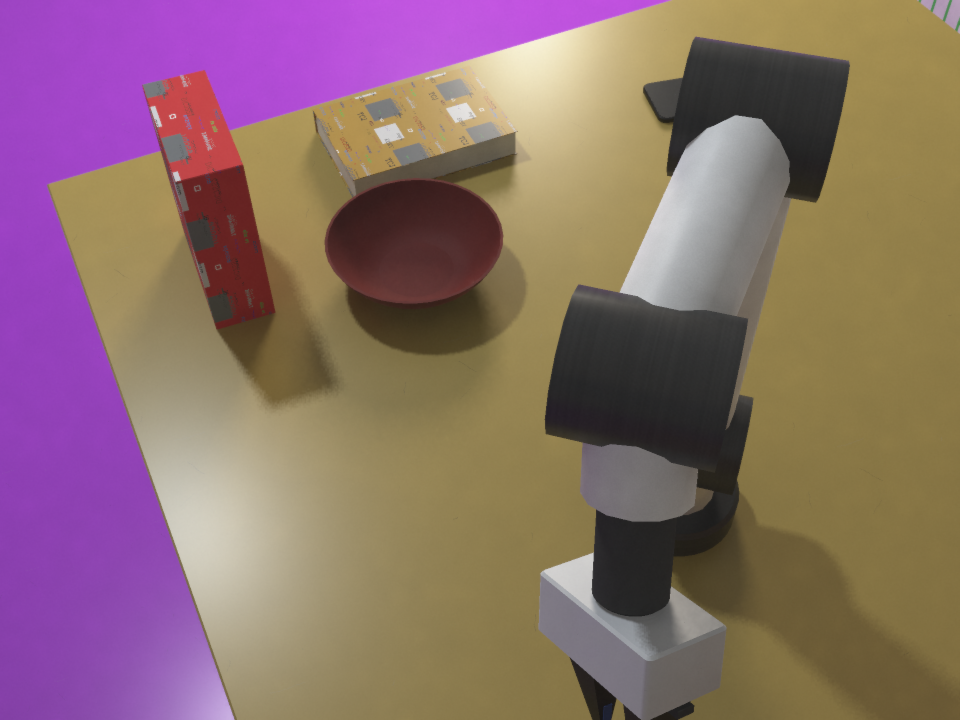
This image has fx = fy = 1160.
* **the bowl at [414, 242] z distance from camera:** 1.3 m
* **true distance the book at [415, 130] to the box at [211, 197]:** 0.3 m
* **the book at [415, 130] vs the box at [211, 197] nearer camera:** The box
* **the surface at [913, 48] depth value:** 1.5 m
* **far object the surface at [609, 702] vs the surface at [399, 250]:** The surface at [399, 250]
